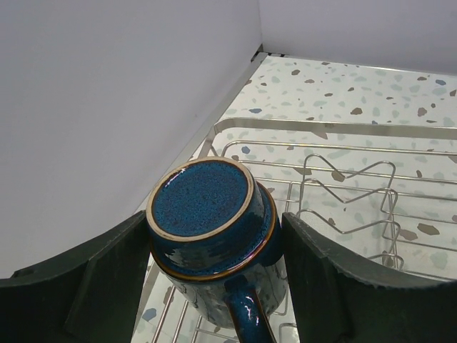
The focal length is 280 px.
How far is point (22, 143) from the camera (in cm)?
24.6
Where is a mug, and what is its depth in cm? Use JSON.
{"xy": [213, 221], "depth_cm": 10.4}
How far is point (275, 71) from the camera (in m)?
0.531
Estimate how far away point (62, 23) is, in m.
0.247
